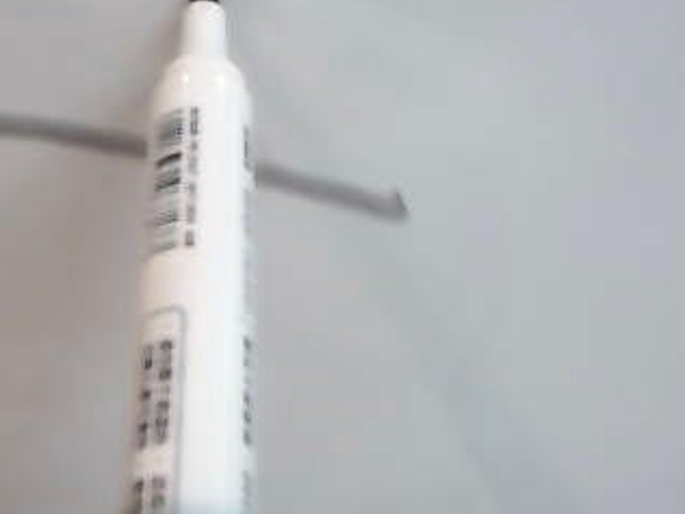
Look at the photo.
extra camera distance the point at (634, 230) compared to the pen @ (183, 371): 6 cm
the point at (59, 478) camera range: 24 cm
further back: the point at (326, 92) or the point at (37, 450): The point at (37, 450)
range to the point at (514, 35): 15 cm
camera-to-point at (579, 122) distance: 16 cm
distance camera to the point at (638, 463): 18 cm
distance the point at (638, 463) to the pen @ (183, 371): 11 cm
